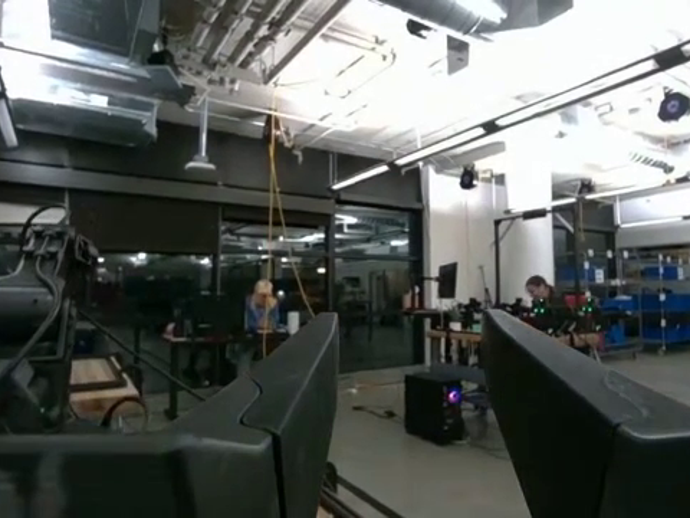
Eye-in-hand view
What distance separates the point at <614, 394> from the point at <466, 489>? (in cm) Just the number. 298.6
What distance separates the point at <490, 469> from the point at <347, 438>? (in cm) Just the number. 117.7
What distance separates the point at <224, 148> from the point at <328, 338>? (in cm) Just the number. 503.2
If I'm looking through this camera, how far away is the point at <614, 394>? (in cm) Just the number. 6.6
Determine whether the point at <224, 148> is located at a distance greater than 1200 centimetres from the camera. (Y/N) N
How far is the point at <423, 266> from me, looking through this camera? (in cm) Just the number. 553.2
